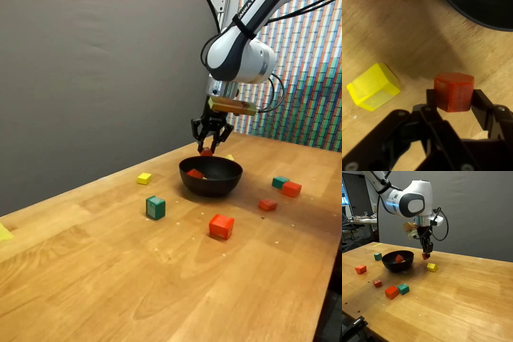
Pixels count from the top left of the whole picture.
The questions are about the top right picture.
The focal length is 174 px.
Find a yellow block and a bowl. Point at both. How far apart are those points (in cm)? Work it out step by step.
Yellow block: at (372, 86), depth ≈ 16.9 cm
Bowl: at (512, 15), depth ≈ 16.0 cm
Difference in the image plane ≈ 14.7 cm
Depth difference = 16.9 − 16.0 = 0.9 cm
Total distance = √(difference in the image plane² + depth difference²) = √(14.7² + 0.9²) = 14.7 cm
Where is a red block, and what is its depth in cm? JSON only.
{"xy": [454, 93], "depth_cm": 15.1}
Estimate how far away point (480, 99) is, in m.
0.149
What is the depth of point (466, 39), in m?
0.202
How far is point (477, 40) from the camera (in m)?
0.205
